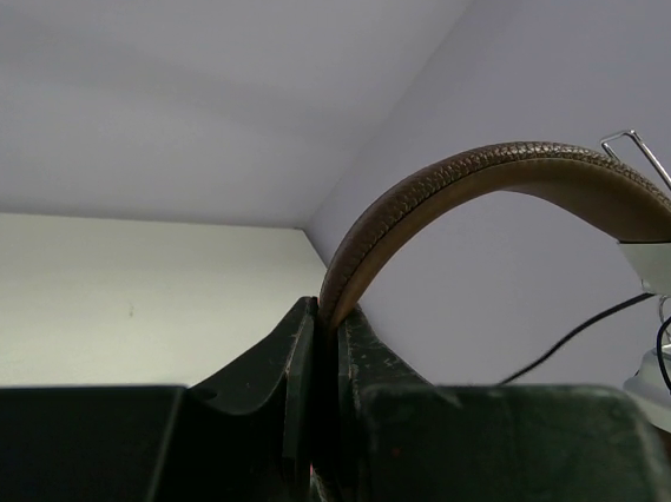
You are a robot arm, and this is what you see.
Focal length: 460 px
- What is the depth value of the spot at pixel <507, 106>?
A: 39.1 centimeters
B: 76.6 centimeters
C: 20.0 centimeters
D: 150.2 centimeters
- B
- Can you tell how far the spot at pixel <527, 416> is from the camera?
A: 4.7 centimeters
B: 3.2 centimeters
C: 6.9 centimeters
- B
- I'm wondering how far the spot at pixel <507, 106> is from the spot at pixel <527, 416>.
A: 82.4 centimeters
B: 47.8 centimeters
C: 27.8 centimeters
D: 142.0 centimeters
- A
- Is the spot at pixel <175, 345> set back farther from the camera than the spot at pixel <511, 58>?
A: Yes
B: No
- B
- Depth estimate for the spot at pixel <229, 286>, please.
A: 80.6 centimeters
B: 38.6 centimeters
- A
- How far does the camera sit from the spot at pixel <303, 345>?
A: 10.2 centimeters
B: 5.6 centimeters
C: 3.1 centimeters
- A
